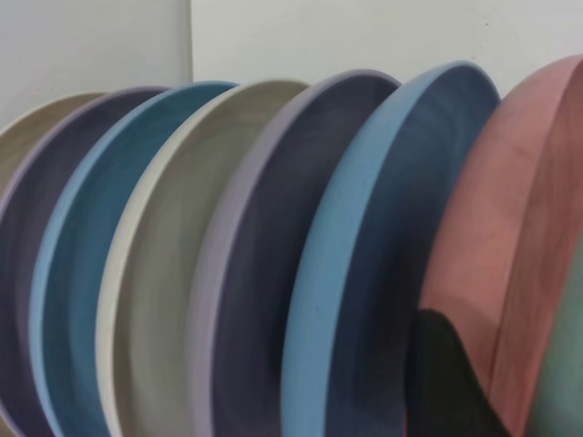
* **the spot at pixel (35, 35) observed depth:** 34.1 centimetres
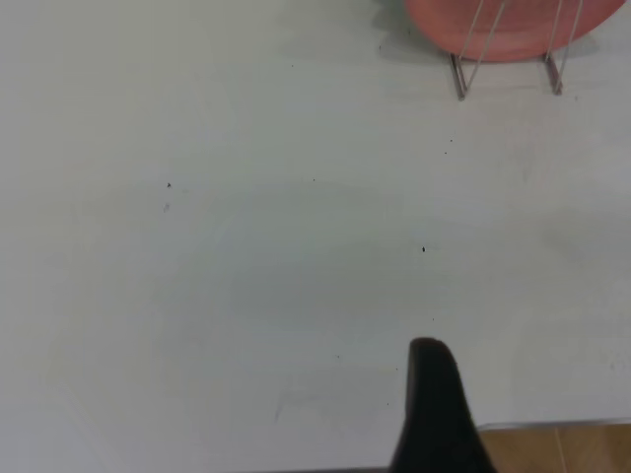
* **the spot at pixel (614, 384) observed depth:** 42.5 centimetres
